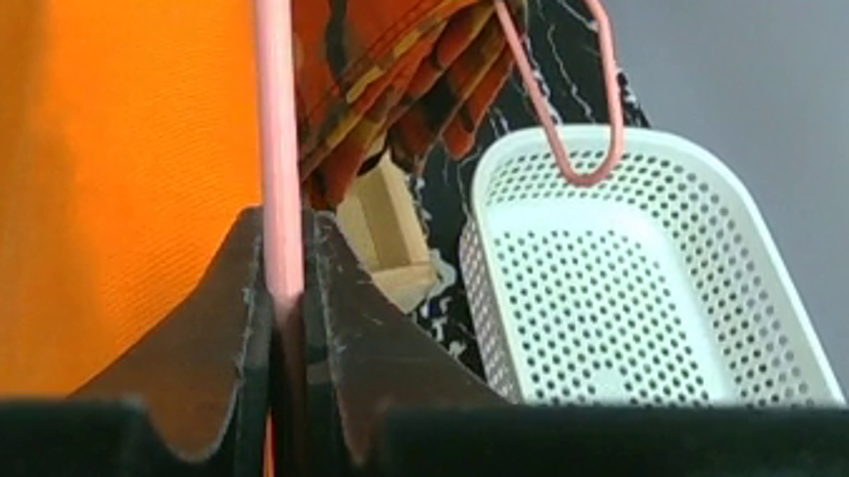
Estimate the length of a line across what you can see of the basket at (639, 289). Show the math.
Physical size ≈ 23.8 cm
Opposite edges: (463, 265), (784, 269)
Size in the image = sqrt((784 - 463)^2 + (269 - 265)^2) = 321 px
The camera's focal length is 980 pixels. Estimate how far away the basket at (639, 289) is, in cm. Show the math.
Depth = focal length * physical size / size in the image = 980 * 23.8 / 321 = 72.7 cm
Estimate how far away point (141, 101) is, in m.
0.209
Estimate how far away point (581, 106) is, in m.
0.868
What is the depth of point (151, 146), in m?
0.203
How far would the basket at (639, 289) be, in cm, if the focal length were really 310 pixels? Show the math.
Depth = focal length * physical size / size in the image = 310 * 23.8 / 321 = 23.0 cm
